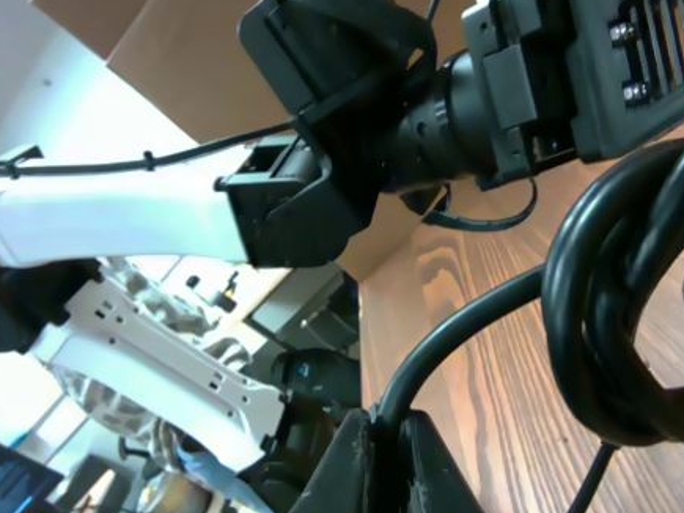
depth of point (74, 57)
Tell me briefly.
Answer: It's 254cm away.
Depth to point (266, 343), please. Tell me briefly.
Answer: Point (266, 343) sits about 277cm away.
What depth does the camera see point (5, 258) at? Tell me briefly.
Answer: 36cm from the camera.
What is the depth value of point (291, 332)? Tell me briefly.
Answer: Point (291, 332) sits about 275cm away.
Which of point (680, 2) and point (16, 41) is the camera farther from? Tell me briefly.
Answer: That would be point (16, 41).
